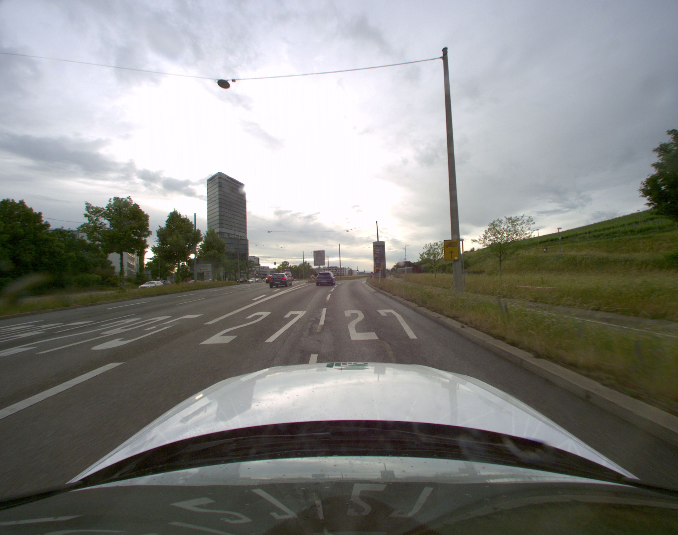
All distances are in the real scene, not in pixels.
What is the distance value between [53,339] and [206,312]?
4056mm

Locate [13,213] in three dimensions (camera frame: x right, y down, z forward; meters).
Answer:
(-47.03, -7.45, 36.10)

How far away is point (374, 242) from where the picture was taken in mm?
30153

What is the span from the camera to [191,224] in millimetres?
32794

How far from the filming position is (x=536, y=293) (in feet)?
42.1

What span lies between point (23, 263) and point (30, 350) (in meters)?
47.4

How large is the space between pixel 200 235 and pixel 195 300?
68.3 ft

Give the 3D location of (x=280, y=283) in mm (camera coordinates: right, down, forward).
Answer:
(-6028, 1615, 23971)

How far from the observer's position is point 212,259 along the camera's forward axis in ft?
142

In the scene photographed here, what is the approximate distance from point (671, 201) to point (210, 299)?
22.1 m

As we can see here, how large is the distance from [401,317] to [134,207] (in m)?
24.1

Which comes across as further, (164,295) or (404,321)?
(164,295)

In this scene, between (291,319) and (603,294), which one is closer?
(291,319)

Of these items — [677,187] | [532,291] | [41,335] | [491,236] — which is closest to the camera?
[41,335]

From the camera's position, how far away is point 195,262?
132 feet

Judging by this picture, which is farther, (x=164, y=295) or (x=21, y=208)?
(x=21, y=208)

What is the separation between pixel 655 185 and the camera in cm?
946

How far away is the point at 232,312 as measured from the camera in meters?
9.71

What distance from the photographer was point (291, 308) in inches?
401

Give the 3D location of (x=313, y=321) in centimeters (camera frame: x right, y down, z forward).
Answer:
(-91, 164, 757)

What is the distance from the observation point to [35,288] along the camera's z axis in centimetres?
3541

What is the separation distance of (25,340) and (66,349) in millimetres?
2695

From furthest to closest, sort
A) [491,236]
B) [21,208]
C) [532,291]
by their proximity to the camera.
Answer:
1. [21,208]
2. [491,236]
3. [532,291]
